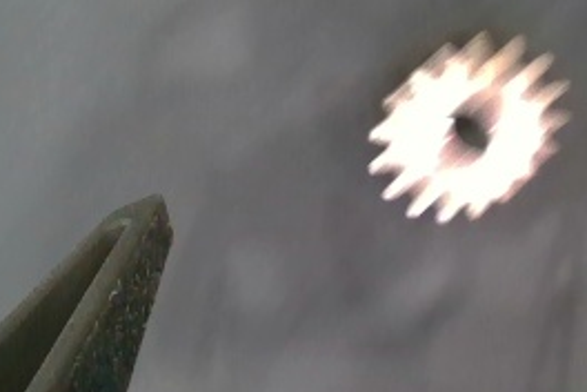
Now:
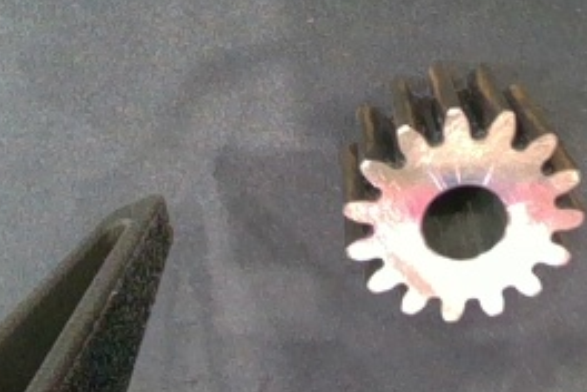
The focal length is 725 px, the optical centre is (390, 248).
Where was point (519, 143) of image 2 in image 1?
[503, 81]
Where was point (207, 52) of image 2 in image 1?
[265, 13]
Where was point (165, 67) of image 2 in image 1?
[232, 25]
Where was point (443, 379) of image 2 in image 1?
[434, 285]
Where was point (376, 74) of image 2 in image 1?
[391, 33]
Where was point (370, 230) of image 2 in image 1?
[390, 148]
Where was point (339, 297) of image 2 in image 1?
[354, 214]
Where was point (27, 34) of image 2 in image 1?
out of view
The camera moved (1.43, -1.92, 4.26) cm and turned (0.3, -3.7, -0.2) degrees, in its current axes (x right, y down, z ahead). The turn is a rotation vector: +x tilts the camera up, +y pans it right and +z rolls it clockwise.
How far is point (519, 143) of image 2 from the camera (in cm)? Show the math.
In image 1: (503, 81)
Lens distortion: small
Without the rotation = (503, 81) rotated by (-0.3, 3.7, 0.2) degrees = (552, 83)
Parallax in y = 83 - 143 = -60 px
Pixels from centre = 83 - 248 = -165 px
Depth = (focal length × move down - pixels from centre × move ahead) / parallax = (725 × (-1.92) - (-165) × 4.26) / (-60) = (-1392 - (-702.9)) / (-60) = -689.1 / (-60) = 11.5 cm
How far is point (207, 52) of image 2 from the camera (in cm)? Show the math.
In image 1: (265, 13)
Lens distortion: small
Without the rotation = (265, 13) rotated by (-0.3, 3.7, 0.2) degrees = (314, 19)
Parallax in x = 314 - 207 = 107 px
Pixels from centre = 314 - 390 = -76 px
Depth = (focal length × move right - pixels from centre × move ahead) / parallax = (725 × 1.43 - (-76) × 4.26) / 107 = (1036.75 - (-323.76)) / 107 = 1360.51 / 107 = 12.7 cm
